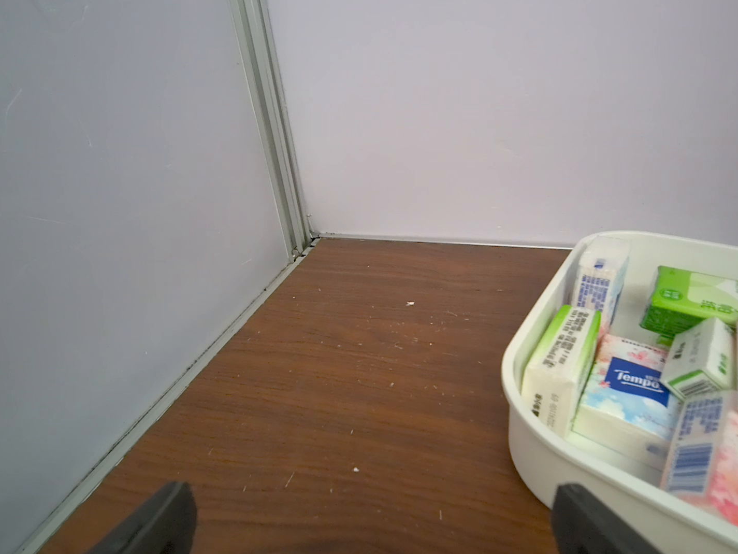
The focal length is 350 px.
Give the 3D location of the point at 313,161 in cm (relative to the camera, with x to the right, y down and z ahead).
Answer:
(-8.2, -16.0, 53.5)

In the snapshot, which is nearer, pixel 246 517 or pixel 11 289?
pixel 246 517

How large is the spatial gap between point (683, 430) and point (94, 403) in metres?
0.406

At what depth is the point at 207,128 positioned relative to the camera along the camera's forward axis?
1.296 feet

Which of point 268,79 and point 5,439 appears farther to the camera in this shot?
point 268,79

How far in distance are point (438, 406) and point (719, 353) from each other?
0.557 feet

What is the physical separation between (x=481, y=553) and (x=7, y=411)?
310 mm

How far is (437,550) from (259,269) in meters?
0.378

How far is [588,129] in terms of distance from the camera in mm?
398

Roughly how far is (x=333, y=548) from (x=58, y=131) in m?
0.320

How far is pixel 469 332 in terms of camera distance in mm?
312

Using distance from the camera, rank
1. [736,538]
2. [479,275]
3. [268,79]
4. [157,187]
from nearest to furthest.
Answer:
1. [736,538]
2. [157,187]
3. [479,275]
4. [268,79]

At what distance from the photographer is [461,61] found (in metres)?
0.415

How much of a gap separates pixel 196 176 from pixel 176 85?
0.266ft

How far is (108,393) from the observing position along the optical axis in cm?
29.8

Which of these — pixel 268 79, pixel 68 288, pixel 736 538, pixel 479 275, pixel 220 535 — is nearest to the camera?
pixel 736 538

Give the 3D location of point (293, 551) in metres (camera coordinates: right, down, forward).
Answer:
(-0.040, 0.138, 0.183)

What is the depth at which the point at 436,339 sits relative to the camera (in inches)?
12.18

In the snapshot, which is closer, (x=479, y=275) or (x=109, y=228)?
(x=109, y=228)

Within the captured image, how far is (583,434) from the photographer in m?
0.210

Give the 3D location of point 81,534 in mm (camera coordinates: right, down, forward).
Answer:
(-168, 140, 203)

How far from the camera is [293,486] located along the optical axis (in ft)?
0.700

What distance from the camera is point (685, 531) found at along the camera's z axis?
0.125m
